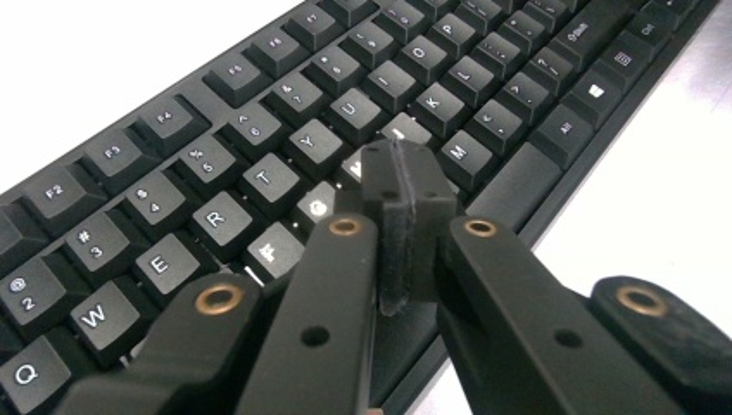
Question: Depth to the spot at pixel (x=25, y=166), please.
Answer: 13.3 centimetres.

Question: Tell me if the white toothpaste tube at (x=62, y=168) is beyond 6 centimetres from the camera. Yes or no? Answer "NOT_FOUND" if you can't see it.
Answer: NOT_FOUND

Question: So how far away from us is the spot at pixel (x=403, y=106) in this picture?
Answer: 13.5 centimetres.

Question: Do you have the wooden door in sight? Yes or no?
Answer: No.

